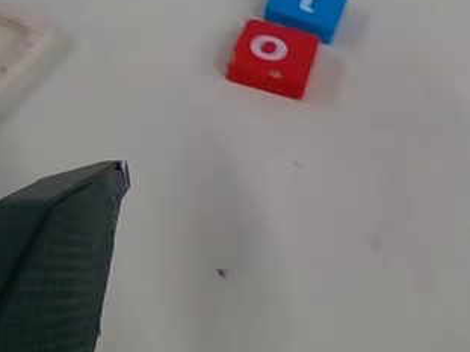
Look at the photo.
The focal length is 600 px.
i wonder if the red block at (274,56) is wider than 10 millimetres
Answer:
Yes
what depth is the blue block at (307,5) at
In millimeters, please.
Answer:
257
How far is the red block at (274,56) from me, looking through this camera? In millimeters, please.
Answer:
234
